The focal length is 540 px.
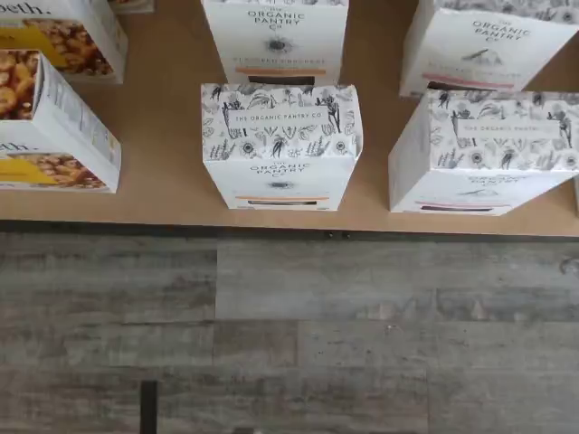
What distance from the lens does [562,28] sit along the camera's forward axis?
1.489 feet

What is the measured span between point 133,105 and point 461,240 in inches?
16.35

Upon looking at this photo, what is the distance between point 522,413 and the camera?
623 millimetres

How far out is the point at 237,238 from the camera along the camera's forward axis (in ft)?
2.17

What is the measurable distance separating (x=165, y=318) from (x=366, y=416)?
258 millimetres

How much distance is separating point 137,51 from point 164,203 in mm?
184

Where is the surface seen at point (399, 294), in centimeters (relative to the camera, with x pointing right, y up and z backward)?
(12.2, -8.0, -65.0)

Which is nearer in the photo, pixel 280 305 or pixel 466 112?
pixel 466 112

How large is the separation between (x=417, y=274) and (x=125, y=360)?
14.04 inches

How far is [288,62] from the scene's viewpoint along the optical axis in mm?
541

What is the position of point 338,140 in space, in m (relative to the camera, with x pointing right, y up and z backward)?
(0.032, 0.066, -0.416)

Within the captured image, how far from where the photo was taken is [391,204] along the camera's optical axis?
1.928ft

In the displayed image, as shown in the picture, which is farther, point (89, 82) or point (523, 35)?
point (89, 82)

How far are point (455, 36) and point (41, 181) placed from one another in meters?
0.41

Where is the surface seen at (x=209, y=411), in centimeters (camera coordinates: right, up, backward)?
(-10.0, -21.0, -62.2)

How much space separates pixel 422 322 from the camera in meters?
0.64

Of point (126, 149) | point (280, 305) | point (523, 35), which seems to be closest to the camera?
point (523, 35)

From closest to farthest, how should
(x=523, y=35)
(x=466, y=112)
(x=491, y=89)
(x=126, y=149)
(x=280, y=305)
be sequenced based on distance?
(x=466, y=112)
(x=523, y=35)
(x=491, y=89)
(x=126, y=149)
(x=280, y=305)

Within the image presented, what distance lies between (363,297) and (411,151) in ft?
0.73

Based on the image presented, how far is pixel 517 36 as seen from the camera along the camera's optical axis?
0.47m

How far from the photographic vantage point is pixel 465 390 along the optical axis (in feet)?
2.06

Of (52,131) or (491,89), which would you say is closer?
(52,131)

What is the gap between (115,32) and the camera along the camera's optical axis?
0.58 m
